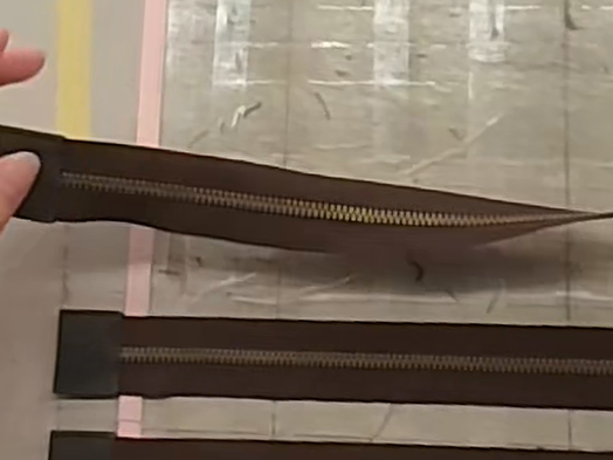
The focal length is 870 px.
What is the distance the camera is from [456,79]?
14.52 inches

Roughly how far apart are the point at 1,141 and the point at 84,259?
7.0cm

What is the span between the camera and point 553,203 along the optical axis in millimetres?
359

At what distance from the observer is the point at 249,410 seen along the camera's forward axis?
1.174 ft

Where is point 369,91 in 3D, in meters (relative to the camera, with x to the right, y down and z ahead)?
(0.027, -0.059, 0.372)

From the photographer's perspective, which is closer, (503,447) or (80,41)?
(503,447)

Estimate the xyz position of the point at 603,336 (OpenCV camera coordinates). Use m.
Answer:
(0.120, 0.043, 0.352)

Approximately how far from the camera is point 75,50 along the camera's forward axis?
15.06 inches

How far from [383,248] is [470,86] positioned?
7.9 cm

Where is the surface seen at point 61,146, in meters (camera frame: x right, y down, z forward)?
(-0.092, -0.031, 0.326)

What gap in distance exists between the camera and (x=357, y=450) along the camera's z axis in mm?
353

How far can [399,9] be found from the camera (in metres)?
0.374

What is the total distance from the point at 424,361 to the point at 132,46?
18.6 centimetres

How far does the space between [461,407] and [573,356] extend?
50mm

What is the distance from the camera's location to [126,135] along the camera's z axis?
376mm

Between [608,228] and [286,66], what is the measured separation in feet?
0.498

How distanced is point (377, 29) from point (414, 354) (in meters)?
0.139

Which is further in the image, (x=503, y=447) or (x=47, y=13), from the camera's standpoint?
(x=47, y=13)

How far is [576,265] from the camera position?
355mm

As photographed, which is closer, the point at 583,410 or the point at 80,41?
the point at 583,410

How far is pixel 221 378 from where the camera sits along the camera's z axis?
36.0cm
